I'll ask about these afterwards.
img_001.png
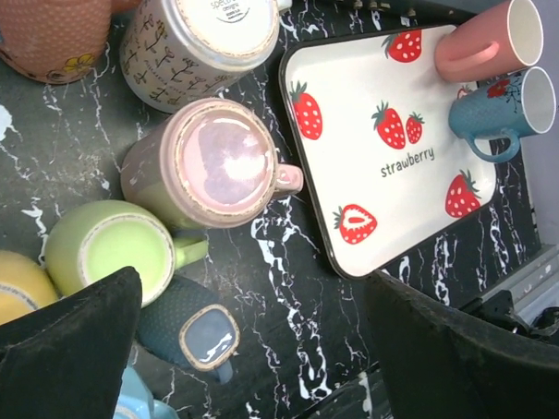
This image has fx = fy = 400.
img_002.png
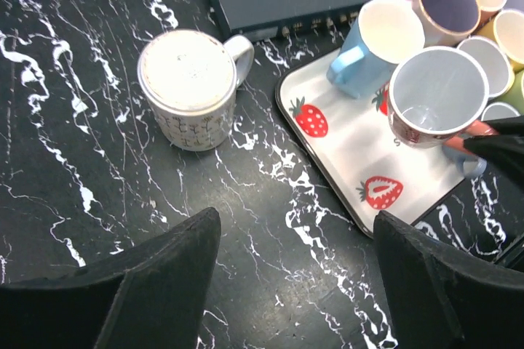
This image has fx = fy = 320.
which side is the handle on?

right

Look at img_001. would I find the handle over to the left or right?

left

